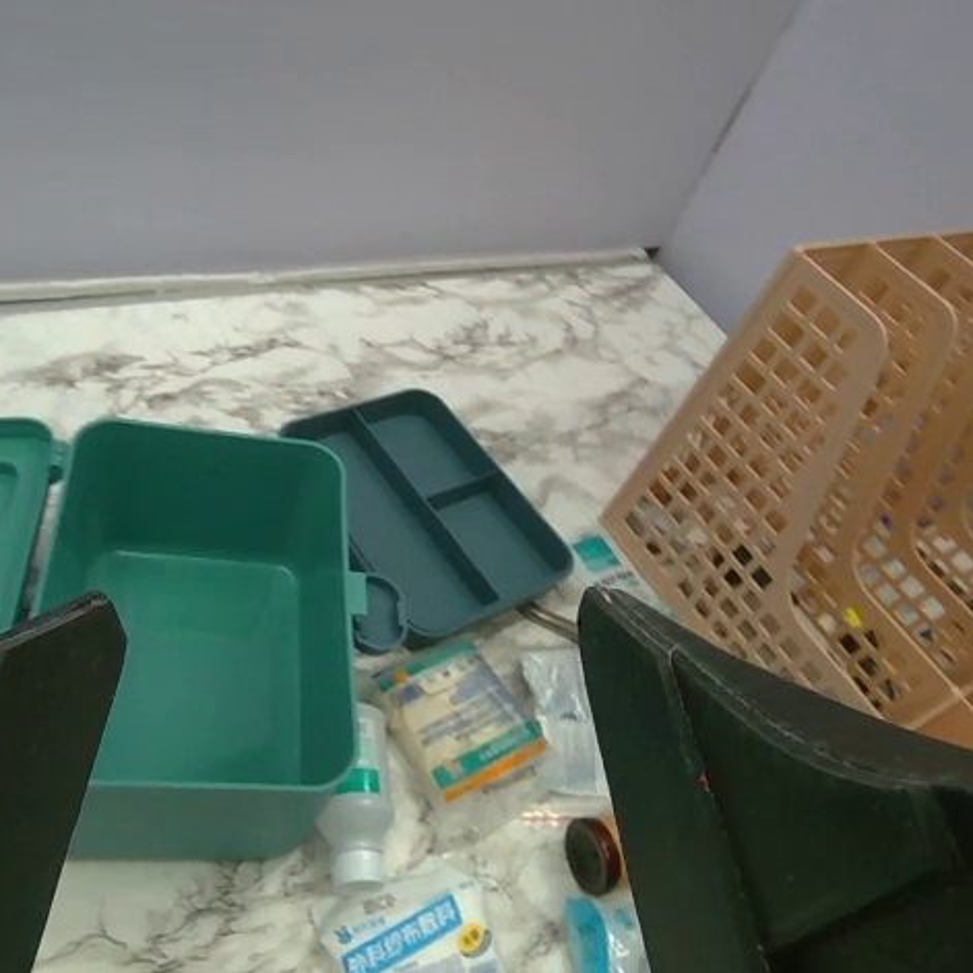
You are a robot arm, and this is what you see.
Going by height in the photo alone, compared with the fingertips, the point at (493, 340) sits higher.
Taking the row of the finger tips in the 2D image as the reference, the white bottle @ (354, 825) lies below it.
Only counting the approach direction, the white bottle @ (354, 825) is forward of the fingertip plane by 7 centimetres.
